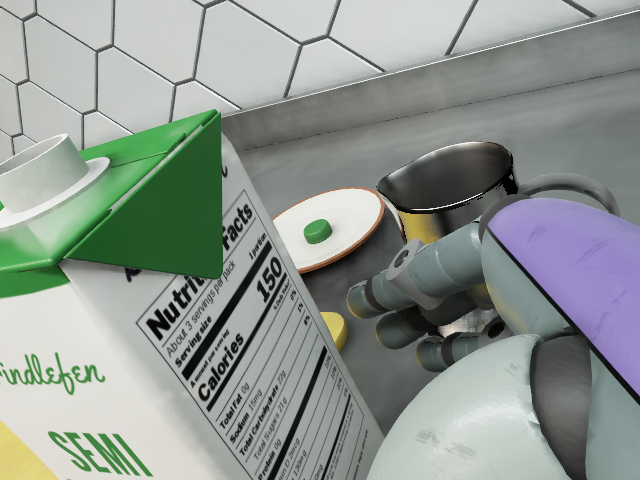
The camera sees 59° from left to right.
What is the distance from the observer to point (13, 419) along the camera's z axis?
149 mm

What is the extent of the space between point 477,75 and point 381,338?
1.698 ft

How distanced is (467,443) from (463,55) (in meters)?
0.63

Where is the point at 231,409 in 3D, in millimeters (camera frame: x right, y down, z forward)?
(-22, 41, 138)

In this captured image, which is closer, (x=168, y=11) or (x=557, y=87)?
(x=557, y=87)

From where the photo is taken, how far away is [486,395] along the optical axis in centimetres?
7.9

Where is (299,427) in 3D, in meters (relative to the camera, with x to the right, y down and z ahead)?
(-0.006, 0.054, 0.162)

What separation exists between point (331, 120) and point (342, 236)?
0.29 m

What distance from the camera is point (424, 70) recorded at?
67.0 cm

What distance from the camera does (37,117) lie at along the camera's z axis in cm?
106.2

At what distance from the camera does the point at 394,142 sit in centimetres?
66.6

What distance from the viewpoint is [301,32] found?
28.58 inches

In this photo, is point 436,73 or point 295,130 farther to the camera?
point 295,130

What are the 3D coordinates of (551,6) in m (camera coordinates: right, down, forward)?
(0.240, -0.243, 0.588)

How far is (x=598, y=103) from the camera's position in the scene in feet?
1.80

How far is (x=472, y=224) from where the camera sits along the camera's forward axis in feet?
0.45

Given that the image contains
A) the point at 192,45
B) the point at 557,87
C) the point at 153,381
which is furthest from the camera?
the point at 192,45

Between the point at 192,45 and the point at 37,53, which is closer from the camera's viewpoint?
the point at 192,45

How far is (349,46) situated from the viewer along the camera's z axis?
27.94 inches

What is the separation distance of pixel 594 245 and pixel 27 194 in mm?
119

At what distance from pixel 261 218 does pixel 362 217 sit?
0.38 m

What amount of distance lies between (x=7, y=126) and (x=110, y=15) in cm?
43.0

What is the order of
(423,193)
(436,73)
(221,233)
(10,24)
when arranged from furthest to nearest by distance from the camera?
(10,24) > (436,73) > (423,193) > (221,233)
